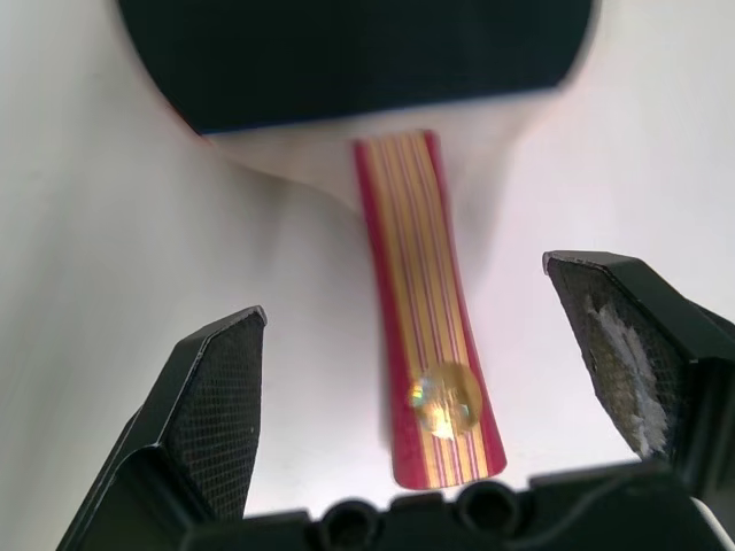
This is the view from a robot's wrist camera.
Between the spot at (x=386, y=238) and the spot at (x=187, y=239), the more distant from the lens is the spot at (x=187, y=239).
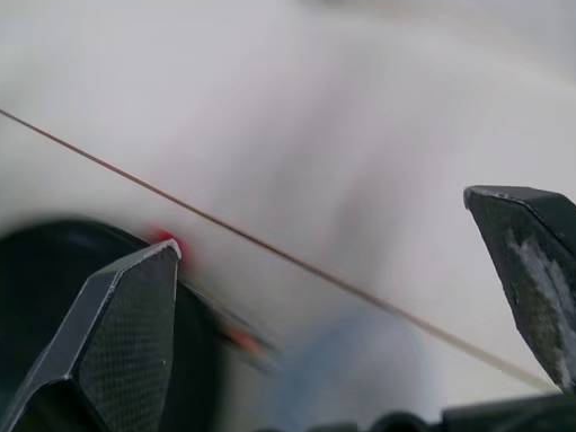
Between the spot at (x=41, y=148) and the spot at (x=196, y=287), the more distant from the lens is the spot at (x=41, y=148).
